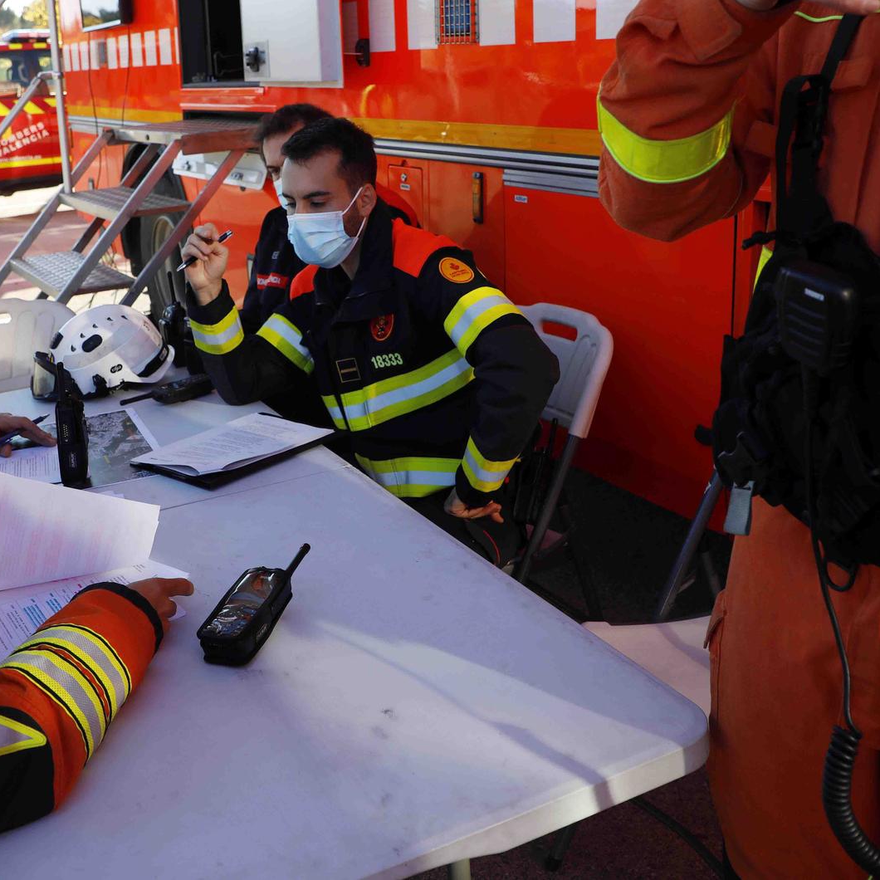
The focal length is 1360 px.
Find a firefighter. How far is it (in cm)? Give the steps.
Position in the image: (383, 342)
Endpoints: (281, 173), (520, 545)
Apparent span = √((520 − 281)² + (545 − 173)²) = 442 px
Real span ≈ 70.9 cm
Distance from the camera = focal length × real span / apparent span = 1360 × 70.9 / 442 = 218.2 cm
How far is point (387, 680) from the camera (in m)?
1.329
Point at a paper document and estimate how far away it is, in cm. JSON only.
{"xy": [18, 614], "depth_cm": 145.8}
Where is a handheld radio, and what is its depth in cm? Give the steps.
Position in the image: (247, 613)
Endpoints: (207, 661), (307, 543)
Apparent span = √((307 − 207)² + (661 − 543)²) = 155 px
Real span ≈ 15.9 cm
Distance from the camera = focal length × real span / apparent span = 1360 × 15.9 / 155 = 139.5 cm
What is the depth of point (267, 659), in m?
1.373
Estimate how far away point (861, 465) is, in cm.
109.8
